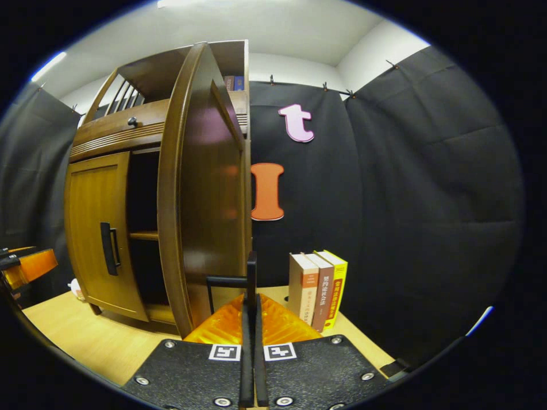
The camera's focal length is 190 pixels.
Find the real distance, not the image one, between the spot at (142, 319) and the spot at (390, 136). ~137.8cm
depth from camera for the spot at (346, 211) I'd estimate 98.1cm.
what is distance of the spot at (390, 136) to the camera 80.5cm or so.
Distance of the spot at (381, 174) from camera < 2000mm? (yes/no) yes
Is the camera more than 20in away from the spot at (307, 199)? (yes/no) yes
